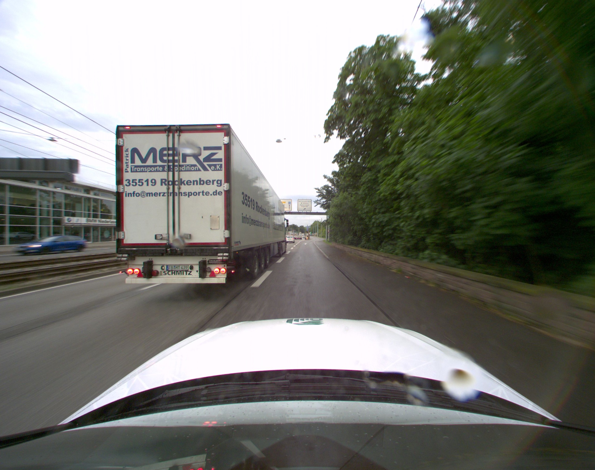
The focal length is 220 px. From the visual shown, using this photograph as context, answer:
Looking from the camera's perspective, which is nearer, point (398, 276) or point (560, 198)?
point (560, 198)

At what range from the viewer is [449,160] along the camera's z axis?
4790 mm

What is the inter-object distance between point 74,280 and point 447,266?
39.1 ft

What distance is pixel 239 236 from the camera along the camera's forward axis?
213 inches

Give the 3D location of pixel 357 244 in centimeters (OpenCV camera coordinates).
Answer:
(471, 88, 1887)

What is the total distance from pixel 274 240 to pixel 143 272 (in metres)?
7.88

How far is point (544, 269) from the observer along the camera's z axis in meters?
5.17

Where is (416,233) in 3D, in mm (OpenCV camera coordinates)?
(4384, -14, 8494)

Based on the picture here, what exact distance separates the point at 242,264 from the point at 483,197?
252 inches

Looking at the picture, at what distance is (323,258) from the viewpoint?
47.6 ft

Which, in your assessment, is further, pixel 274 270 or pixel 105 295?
pixel 274 270

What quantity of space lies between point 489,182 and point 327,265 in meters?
7.45

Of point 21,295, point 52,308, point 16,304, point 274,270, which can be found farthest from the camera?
point 274,270

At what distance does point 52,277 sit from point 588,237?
617 inches

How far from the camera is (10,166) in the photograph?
1610 centimetres

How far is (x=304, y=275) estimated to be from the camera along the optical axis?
8446 mm

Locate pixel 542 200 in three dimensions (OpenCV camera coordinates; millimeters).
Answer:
(4465, -605, 4127)

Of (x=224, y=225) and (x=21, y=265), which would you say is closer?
(x=224, y=225)

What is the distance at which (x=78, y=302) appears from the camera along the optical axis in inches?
204

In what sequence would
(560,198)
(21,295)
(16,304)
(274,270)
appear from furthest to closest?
(274,270)
(21,295)
(16,304)
(560,198)

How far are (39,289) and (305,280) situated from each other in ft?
26.0

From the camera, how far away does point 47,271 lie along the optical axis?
8839 mm

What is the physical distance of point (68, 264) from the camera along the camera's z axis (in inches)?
431
